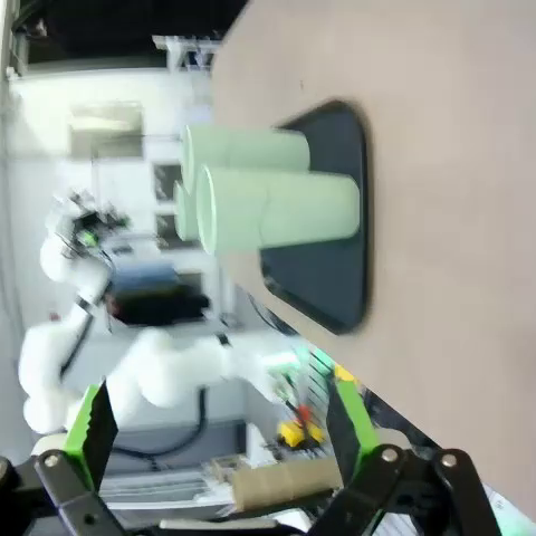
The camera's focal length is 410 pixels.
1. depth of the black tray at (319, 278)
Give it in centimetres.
50.8 centimetres
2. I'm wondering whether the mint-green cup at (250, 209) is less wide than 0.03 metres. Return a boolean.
False
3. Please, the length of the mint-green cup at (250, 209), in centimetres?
17.4 centimetres
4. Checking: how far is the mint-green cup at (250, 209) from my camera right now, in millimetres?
366 millimetres
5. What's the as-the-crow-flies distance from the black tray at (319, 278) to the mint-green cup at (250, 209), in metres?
0.186 metres
